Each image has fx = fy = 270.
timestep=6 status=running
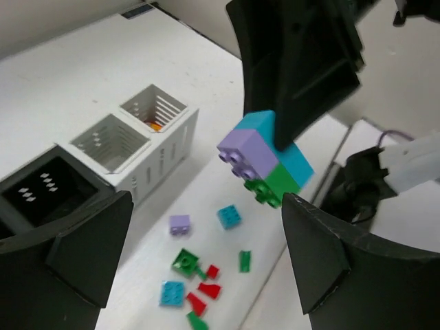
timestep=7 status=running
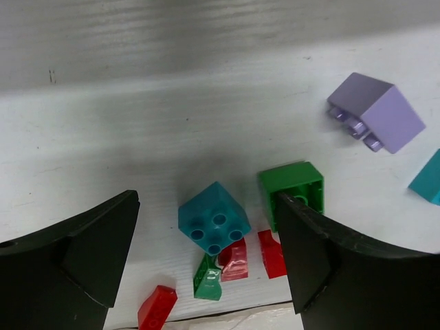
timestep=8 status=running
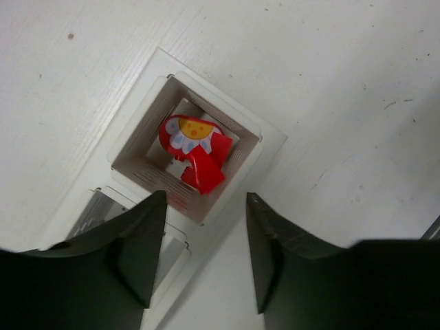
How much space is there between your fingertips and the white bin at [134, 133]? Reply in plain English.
It's 7.4 centimeters.
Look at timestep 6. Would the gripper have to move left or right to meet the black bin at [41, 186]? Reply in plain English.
Confirmed: left.
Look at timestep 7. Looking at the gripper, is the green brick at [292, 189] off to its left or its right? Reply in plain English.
Hmm, right.
